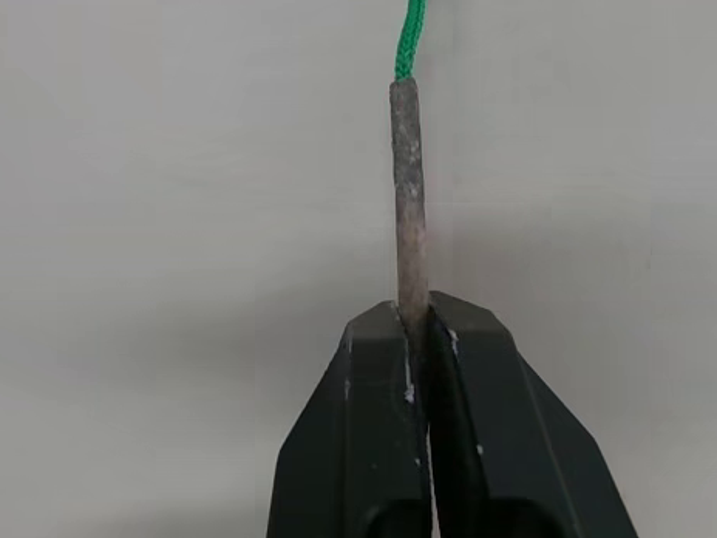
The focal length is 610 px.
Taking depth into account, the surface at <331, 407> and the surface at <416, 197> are 0.04 m apart.
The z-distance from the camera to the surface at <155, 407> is 0.10 m.
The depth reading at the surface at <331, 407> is 0.07 m.
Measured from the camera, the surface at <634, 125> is 0.11 m away.
